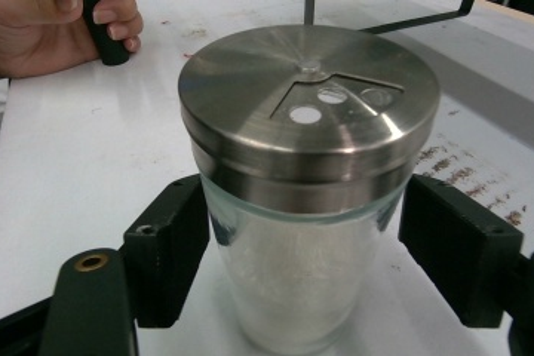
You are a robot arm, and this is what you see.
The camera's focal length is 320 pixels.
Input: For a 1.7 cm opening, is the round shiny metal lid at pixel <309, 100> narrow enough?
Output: No
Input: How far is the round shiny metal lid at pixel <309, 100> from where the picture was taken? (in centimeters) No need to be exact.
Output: 5
